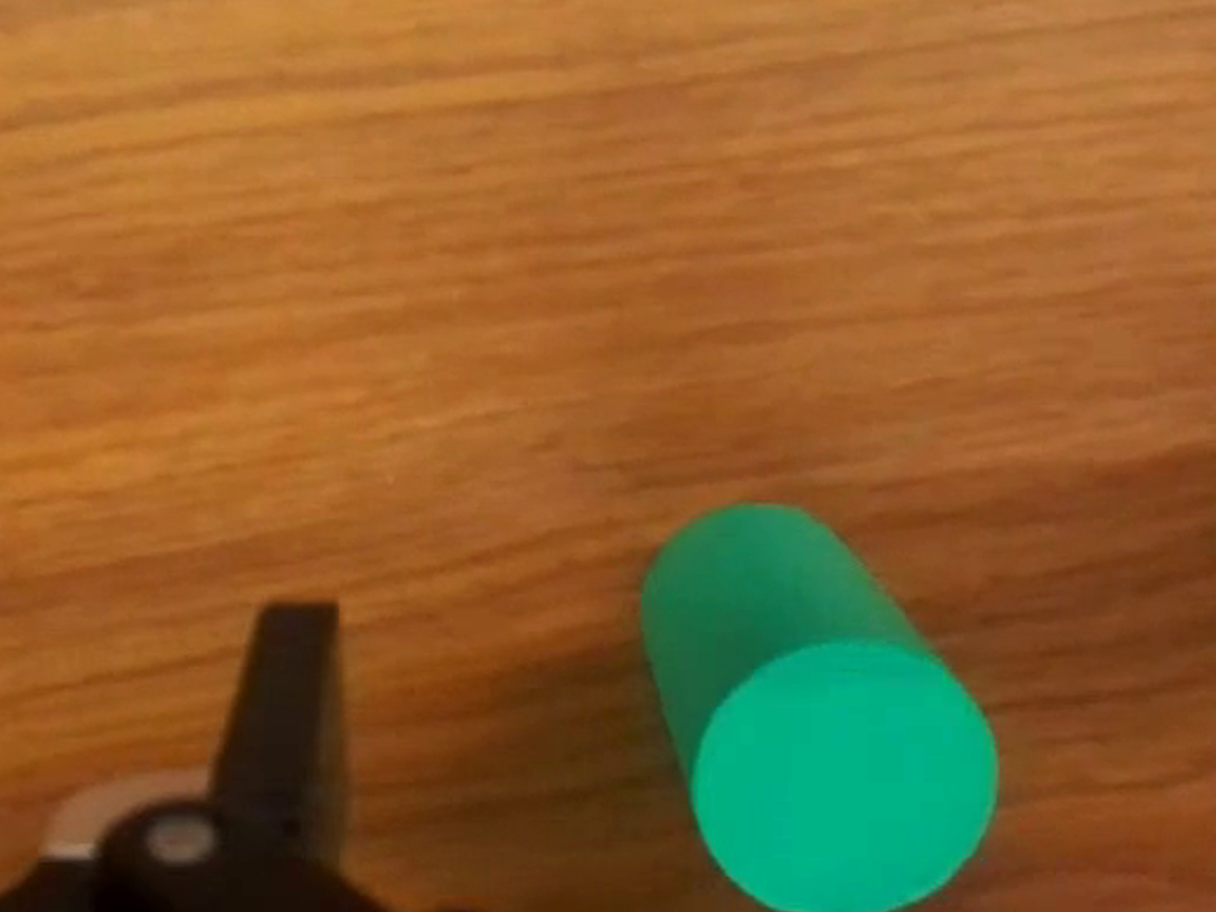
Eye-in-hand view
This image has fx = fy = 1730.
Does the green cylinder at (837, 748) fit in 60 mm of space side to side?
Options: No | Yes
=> Yes
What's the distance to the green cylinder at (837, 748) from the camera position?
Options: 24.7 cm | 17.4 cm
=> 17.4 cm
